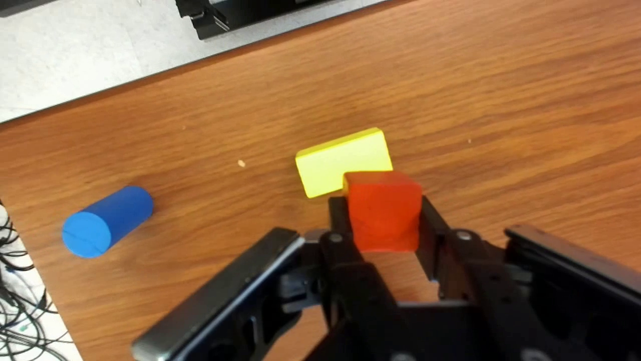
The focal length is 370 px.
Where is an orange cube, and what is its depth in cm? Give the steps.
Location: (383, 194)
Edge pixels: (348, 211), (420, 211)
Apparent size = 420 - 348 = 72 px
Real size ~ 3.1 cm
Distance from the camera = focal length * real size / apparent size = 370 * 3.1 / 72 = 15.9 cm
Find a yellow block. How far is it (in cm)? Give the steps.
Location: (354, 153)
Edge pixels: (300, 175), (387, 148)
Apparent size = sqrt((387 - 300)**2 + (175 - 148)**2) = 91 px
Real size ~ 5.9 cm
Distance from the camera = focal length * real size / apparent size = 370 * 5.9 / 91 = 24.0 cm
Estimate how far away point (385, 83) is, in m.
0.256
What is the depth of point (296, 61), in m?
0.251
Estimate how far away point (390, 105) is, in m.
0.259
